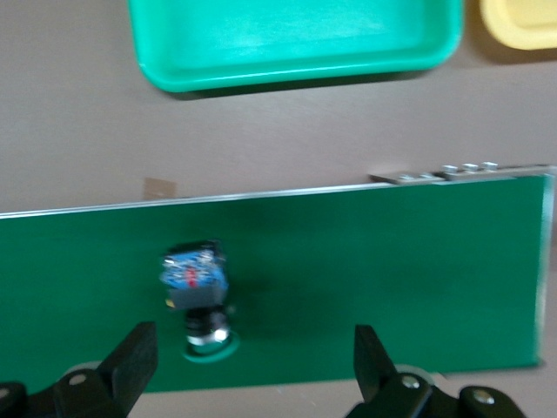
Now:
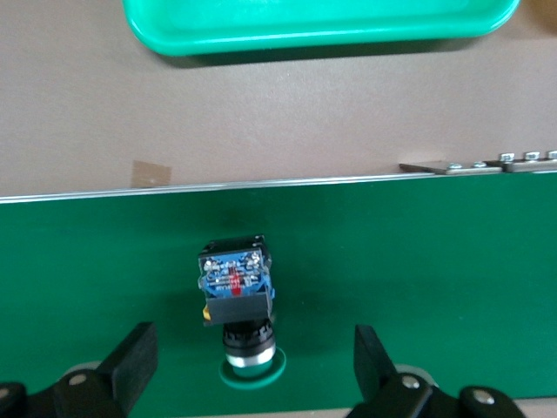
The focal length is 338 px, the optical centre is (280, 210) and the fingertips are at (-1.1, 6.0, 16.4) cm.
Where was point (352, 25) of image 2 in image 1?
[323, 63]
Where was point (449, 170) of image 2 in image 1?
[400, 180]
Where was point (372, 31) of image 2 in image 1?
[341, 67]
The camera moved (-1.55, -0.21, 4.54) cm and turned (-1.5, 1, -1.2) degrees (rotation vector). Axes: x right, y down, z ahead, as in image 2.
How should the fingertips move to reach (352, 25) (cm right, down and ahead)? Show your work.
In image 1: (323, 63)
Lens distortion: small
Corrected for the turn = (323, 63) rotated by (1.5, -1, 1.2) degrees = (321, 54)
Parallax in x = 321 - 352 = -31 px
Pixels from centre = 321 - 280 = 41 px
Depth = (focal length * move right - pixels from centre * move ahead) / parallax = (338 * (-1.55) - 41 * 4.54) / (-31) = (-523.9 - 186.14) / (-31) = -710.04 / (-31) = 22.9 cm
Right of the camera ~ 4.9 cm
Down from the camera ~ -12.7 cm
Offset = (right, down, depth) - fingertips = (4.9, -12.7, 22.9) - (-1.1, 6.0, 16.4) = (6.0, -18.7, 6.5) cm
Would the fingertips close on that exact spot? no
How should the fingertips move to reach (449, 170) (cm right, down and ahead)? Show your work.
In image 1: (400, 180)
Lens distortion: small
Corrected for the turn = (400, 180) rotated by (1.5, -1, 1.2) degrees = (394, 174)
Parallax in x = 394 - 449 = -55 px
Pixels from centre = 394 - 280 = 114 px
Depth = (focal length * move right - pixels from centre * move ahead) / parallax = (338 * (-1.55) - 114 * 4.54) / (-55) = (-523.9 - 517.56) / (-55) = -1041.46 / (-55) = 18.9 cm
Right of the camera = (x - centre x) * depth / focal length = (449 - 280) * 18.9 / 338 = 9.4 cm
Down from the camera = (y - centre y) * depth / focal length = (170 - 210) * 18.9 / 338 = -2.2 cm
Offset = (right, down, depth) - fingertips = (9.4, -2.2, 18.9) - (-1.1, 6.0, 16.4) = (10.5, -8.2, 2.5) cm
Would the fingertips close on that exact spot? no
